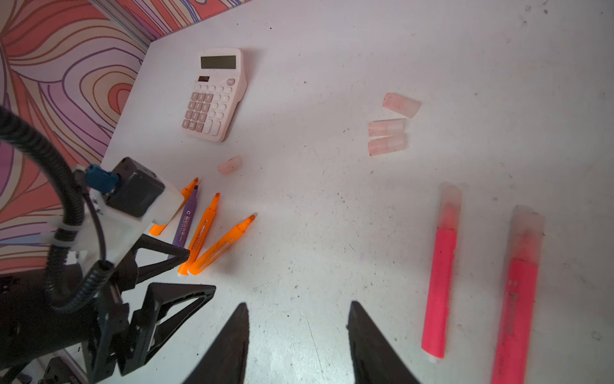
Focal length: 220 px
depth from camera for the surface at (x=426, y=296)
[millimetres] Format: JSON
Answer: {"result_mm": 188}
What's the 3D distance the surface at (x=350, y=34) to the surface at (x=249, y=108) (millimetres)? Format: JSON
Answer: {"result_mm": 183}
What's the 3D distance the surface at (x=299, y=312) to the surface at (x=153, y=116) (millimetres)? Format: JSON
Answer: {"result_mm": 511}
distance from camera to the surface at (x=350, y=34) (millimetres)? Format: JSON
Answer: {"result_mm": 309}
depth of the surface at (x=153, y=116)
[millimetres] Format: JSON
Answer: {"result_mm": 497}
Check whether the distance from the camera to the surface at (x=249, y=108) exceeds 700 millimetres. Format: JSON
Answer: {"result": false}
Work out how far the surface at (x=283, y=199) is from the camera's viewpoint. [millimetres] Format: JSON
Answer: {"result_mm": 279}
